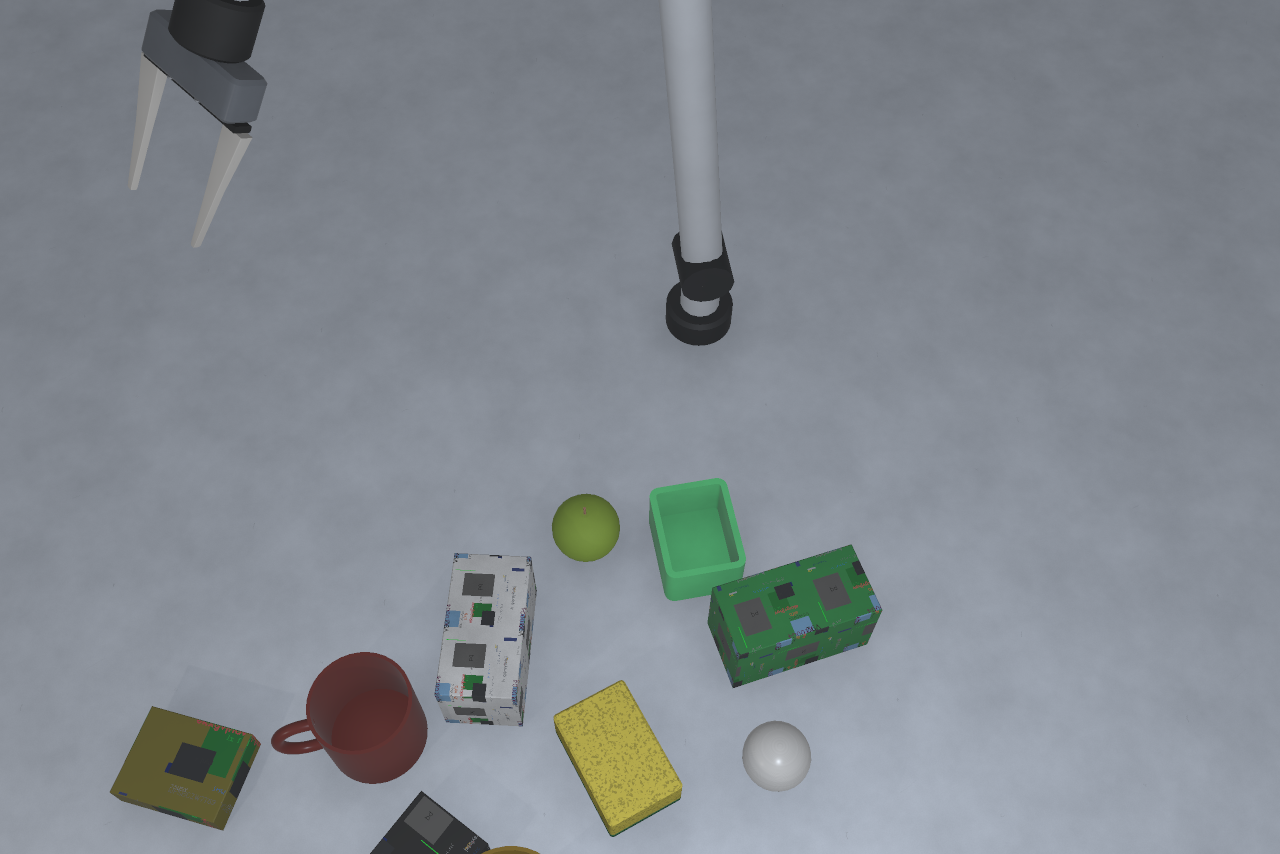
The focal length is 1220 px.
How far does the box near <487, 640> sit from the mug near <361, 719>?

Approx. 14.0 centimeters

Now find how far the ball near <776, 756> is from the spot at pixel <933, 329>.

Approx. 50.5 centimeters

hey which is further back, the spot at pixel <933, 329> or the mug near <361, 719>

The spot at pixel <933, 329>

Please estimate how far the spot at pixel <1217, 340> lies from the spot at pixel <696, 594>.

Approx. 61.8 centimeters

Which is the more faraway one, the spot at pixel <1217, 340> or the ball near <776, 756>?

The spot at pixel <1217, 340>

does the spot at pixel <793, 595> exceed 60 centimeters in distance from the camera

Yes

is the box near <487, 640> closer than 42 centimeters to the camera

No

